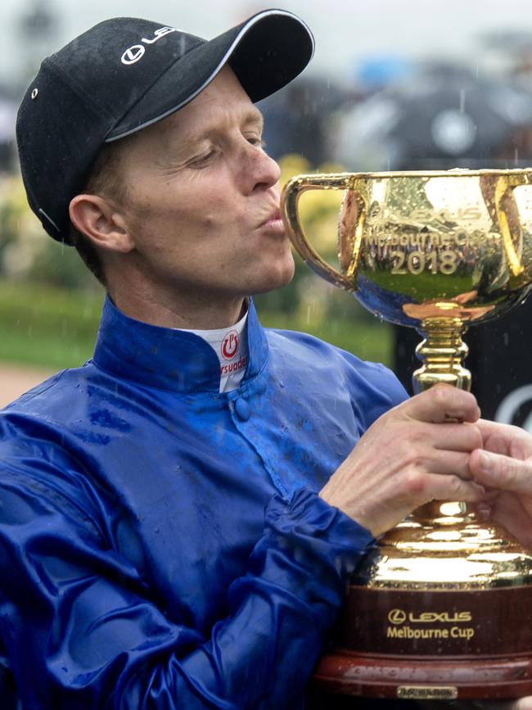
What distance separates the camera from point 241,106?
4.98 m

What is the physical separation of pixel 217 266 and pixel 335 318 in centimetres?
1864

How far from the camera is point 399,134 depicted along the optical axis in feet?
68.6

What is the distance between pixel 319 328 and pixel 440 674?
1879cm

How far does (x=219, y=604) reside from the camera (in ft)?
15.2

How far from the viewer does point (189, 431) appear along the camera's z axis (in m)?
4.91

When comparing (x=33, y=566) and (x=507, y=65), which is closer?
(x=33, y=566)

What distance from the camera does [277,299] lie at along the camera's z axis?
24437 millimetres

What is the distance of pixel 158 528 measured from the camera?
4602 mm

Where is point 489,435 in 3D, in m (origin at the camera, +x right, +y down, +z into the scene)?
(0.36, 0.13, 4.87)

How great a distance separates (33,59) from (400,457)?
34.7m

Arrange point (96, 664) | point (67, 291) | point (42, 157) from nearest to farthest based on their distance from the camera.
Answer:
point (96, 664), point (42, 157), point (67, 291)

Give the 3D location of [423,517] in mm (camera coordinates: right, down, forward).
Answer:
(241, 249, 4609)

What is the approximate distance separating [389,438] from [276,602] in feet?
1.02

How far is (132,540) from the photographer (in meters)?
4.60

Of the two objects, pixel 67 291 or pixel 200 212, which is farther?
pixel 67 291

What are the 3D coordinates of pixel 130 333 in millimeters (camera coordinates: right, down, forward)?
(-225, -35, 5008)

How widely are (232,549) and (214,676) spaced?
0.42 meters

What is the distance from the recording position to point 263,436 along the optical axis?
197 inches

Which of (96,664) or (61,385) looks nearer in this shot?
(96,664)

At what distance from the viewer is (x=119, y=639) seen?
4.30 metres

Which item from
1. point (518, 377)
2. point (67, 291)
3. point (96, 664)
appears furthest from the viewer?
point (67, 291)

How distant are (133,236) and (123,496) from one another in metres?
0.59
